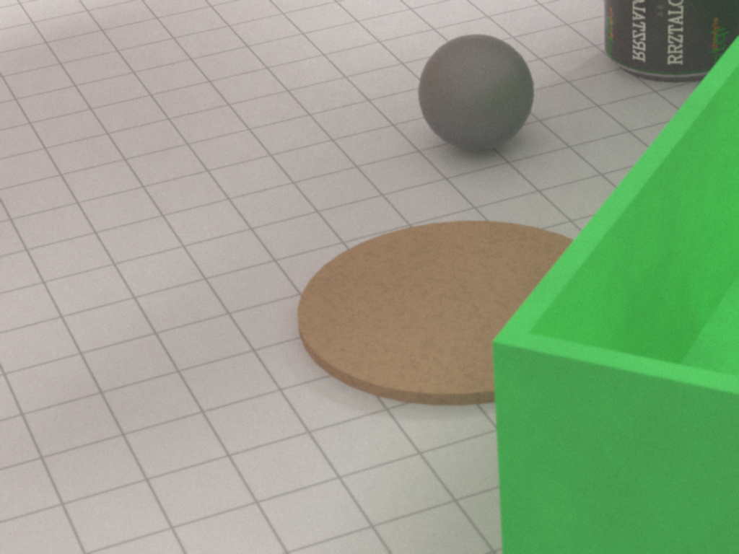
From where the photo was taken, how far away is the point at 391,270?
0.60 meters

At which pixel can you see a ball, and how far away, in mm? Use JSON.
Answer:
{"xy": [475, 91], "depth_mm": 646}

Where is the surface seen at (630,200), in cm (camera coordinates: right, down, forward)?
(6.5, -1.9, 48.0)

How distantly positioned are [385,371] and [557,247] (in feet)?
0.28

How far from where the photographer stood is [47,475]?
52.6cm

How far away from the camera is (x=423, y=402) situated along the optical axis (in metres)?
0.54

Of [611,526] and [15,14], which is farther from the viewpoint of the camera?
[15,14]

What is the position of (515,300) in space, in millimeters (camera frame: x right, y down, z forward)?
(44, 7, 578)

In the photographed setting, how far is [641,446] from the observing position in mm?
424

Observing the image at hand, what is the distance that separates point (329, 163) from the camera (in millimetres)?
672

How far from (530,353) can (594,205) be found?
0.702 ft

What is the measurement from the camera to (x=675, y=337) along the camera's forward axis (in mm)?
536

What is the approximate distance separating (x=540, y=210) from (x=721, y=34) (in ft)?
0.38

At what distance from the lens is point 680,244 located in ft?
1.72

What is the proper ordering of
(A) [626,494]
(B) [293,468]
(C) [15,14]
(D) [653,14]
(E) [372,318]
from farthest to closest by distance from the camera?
(C) [15,14]
(D) [653,14]
(E) [372,318]
(B) [293,468]
(A) [626,494]

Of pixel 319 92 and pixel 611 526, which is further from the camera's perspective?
pixel 319 92

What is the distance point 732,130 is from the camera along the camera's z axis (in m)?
0.55

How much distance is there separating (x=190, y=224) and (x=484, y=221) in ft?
0.32
